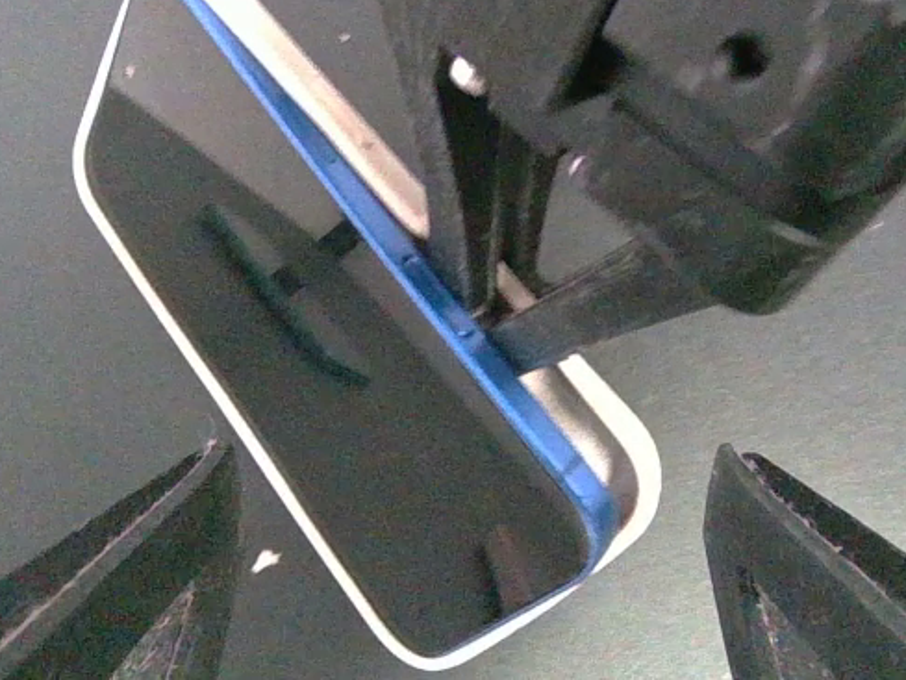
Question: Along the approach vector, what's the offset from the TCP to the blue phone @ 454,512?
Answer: 0.028 m

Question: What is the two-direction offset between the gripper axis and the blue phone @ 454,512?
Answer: left: 0.004 m / down: 0.032 m

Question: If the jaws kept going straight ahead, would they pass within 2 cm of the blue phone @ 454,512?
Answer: no

